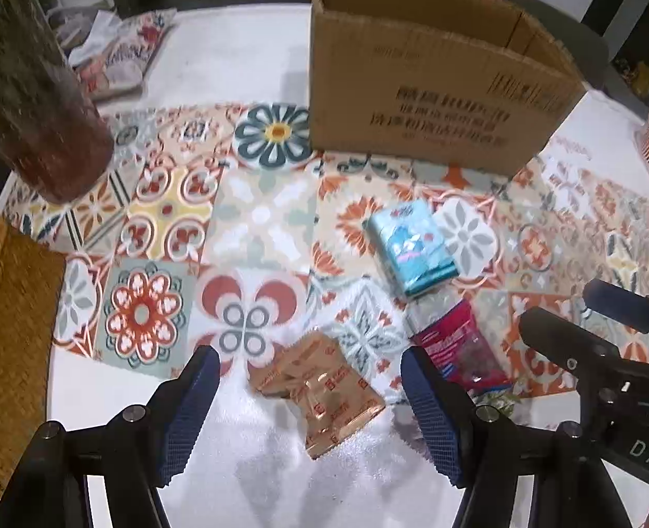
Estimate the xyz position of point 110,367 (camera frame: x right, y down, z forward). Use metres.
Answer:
(-0.183, 0.089, 0.220)

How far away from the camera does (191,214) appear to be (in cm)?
27.3

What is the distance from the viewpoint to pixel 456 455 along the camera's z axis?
64 millimetres

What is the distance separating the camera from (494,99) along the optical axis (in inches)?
8.21

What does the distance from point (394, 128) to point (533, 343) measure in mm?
212

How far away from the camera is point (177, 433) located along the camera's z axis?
6.6 centimetres

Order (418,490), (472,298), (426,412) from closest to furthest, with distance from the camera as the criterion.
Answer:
(426,412), (418,490), (472,298)

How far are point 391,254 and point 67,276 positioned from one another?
0.307 meters

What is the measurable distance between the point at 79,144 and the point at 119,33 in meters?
0.231

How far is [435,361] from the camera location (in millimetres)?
221

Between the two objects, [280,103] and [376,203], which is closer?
[376,203]

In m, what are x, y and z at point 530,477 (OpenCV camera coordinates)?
(0.199, 0.200, 0.205)

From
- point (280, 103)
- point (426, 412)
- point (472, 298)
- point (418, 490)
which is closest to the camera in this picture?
point (426, 412)

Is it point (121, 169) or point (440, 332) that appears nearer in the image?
point (440, 332)

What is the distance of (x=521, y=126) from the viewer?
0.752 feet

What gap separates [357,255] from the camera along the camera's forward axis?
0.878 feet

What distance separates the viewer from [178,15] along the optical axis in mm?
415

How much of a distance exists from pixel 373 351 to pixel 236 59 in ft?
1.298

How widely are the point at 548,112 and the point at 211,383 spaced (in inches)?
12.20

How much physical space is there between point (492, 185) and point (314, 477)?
0.326m

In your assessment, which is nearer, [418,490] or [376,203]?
[418,490]

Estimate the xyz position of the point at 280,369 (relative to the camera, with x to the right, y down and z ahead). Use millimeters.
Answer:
(-30, 73, 212)

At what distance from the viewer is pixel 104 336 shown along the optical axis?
0.750ft
